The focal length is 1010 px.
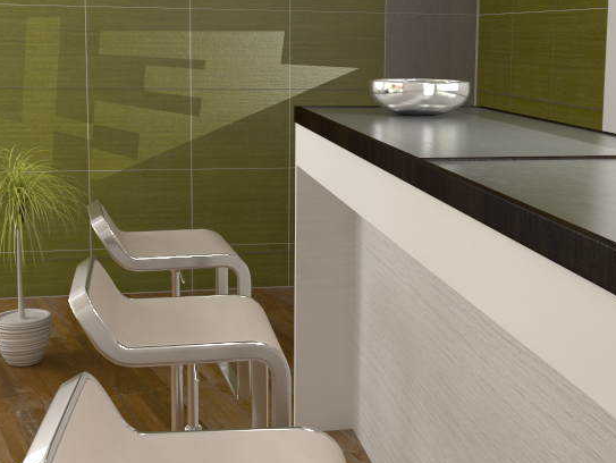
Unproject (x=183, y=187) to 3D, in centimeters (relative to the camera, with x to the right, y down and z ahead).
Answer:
(-66, -23, 537)

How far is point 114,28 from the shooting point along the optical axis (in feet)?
16.9

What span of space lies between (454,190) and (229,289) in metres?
3.90

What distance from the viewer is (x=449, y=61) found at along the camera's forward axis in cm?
549

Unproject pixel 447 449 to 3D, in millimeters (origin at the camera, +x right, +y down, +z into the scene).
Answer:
(342, 533, 2475)

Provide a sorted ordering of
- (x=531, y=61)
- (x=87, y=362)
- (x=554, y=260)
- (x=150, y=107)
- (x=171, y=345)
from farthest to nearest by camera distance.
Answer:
(x=150, y=107)
(x=531, y=61)
(x=87, y=362)
(x=171, y=345)
(x=554, y=260)

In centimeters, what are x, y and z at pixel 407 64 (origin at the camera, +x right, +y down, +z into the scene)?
(55, -92, 545)

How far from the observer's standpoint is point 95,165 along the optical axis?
17.3 ft

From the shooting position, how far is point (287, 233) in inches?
217

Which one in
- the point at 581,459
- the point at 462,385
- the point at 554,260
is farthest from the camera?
the point at 462,385

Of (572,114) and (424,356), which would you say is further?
(572,114)

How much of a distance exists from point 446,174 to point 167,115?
3728 millimetres

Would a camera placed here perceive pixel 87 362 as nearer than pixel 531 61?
Yes

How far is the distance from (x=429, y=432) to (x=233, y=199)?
9.75ft

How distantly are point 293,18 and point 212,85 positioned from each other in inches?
21.8

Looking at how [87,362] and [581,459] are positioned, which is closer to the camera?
[581,459]

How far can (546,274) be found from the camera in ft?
4.34

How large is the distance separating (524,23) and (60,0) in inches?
91.2

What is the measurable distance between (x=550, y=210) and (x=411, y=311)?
1408 mm

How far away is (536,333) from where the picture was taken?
136 centimetres

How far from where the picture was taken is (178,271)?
10.1 ft

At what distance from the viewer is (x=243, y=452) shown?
155cm

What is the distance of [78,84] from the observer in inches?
204
